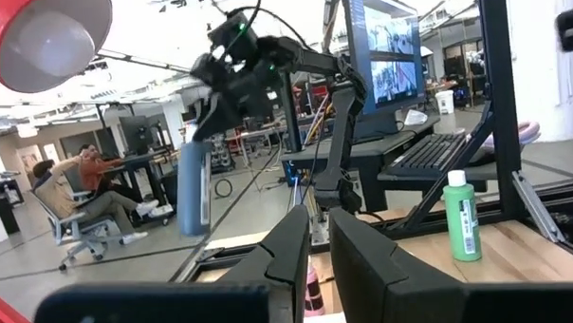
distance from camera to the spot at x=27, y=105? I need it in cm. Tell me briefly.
The spot at x=27, y=105 is at a depth of 490.0 centimetres.
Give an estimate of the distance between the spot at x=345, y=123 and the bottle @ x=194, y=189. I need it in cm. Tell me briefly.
Taking depth into account, the spot at x=345, y=123 and the bottle @ x=194, y=189 are 42.1 centimetres apart.
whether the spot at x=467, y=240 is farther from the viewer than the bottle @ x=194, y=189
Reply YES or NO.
YES
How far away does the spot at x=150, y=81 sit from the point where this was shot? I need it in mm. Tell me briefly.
Looking through the camera, the spot at x=150, y=81 is about 5140 millimetres away.
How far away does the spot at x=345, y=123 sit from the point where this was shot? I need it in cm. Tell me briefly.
The distance from the camera to the spot at x=345, y=123 is 73.2 centimetres.
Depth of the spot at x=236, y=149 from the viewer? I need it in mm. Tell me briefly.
Relative to the camera, the spot at x=236, y=149 sits at a depth of 5992 millimetres.
